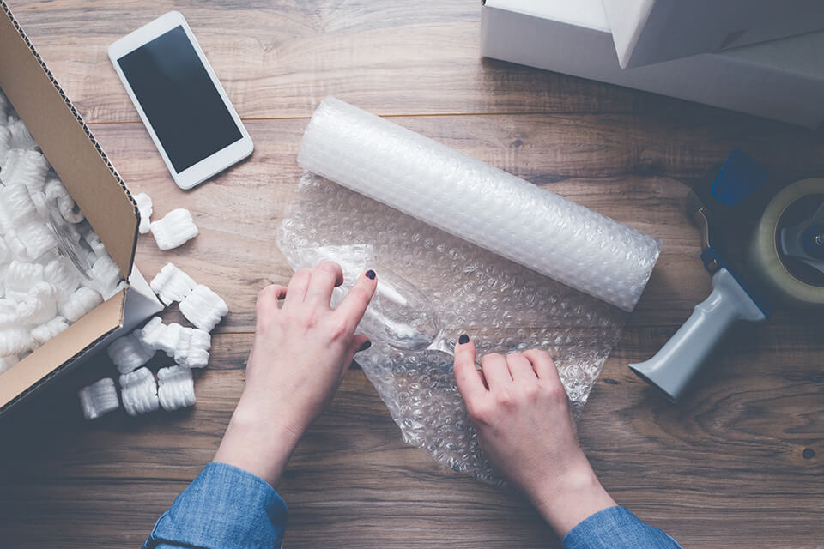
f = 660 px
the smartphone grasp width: 70 millimeters
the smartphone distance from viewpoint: 552 millimeters
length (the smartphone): 137 millimeters
